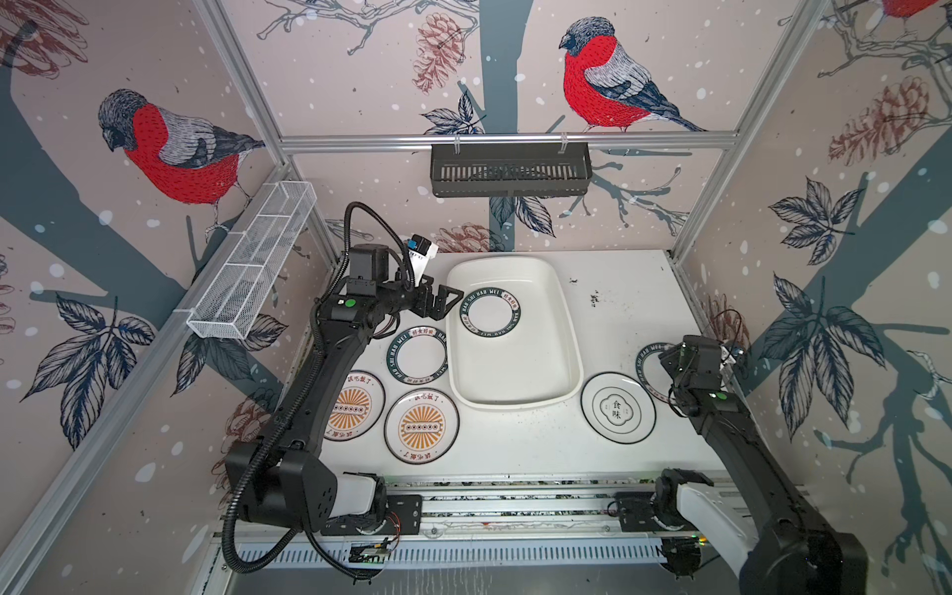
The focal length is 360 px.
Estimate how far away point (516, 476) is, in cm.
81.4
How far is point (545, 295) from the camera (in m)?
1.108
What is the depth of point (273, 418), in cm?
42.7
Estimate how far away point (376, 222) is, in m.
0.656
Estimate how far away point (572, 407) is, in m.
0.894
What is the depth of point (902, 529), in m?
0.591
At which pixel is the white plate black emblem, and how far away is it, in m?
(619, 407), 0.886 m
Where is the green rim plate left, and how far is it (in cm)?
(417, 355), 100.9 cm
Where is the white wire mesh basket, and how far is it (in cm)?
(237, 292), 73.8 cm
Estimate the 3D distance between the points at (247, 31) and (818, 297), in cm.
130.3
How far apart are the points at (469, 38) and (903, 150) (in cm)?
80.3
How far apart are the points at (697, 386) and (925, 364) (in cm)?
30.9
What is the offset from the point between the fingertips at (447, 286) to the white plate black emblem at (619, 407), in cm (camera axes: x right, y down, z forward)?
40.9, 29.6, 11.2
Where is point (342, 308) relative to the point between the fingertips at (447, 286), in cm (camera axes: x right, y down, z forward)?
-13.3, 3.3, -22.8
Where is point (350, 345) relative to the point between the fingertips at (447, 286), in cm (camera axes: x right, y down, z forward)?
-11.0, 8.3, -25.9
